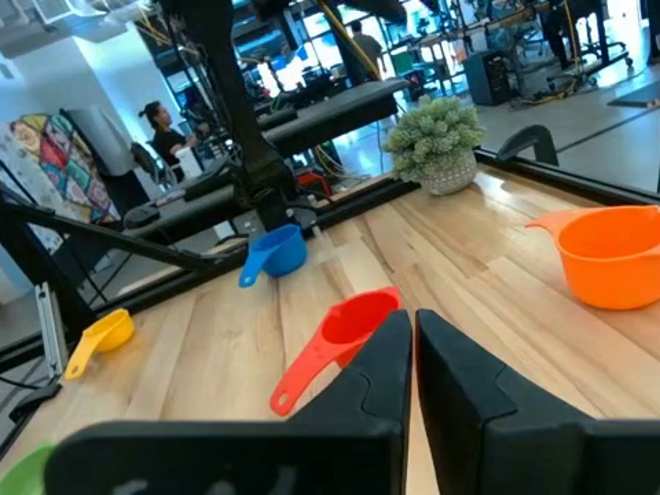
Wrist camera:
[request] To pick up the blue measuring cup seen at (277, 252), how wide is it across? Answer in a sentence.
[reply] The physical width of the blue measuring cup seen at (277, 252) comes out to 3.5 inches.
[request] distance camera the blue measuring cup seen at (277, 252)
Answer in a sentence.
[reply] In camera coordinates, the blue measuring cup seen at (277, 252) has a depth of 24.7 inches.
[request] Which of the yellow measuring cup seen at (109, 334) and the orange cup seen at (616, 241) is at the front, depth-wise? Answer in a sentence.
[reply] Between the orange cup seen at (616, 241) and the yellow measuring cup seen at (109, 334), the nearer to the camera turns out to be the orange cup.
